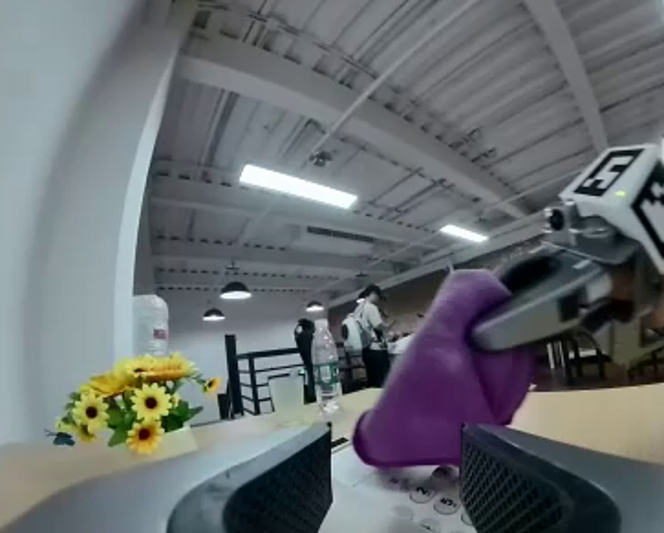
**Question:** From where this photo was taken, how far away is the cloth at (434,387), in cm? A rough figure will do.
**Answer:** Depth: 15 centimetres.

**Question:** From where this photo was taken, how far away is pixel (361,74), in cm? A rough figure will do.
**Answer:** Depth: 223 centimetres.

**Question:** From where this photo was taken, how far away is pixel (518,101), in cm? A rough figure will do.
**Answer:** Depth: 232 centimetres.

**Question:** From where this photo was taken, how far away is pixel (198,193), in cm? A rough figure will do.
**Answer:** Depth: 352 centimetres.

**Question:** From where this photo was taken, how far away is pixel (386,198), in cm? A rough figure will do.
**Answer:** Depth: 427 centimetres.

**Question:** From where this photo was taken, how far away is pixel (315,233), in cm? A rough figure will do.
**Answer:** Depth: 500 centimetres.

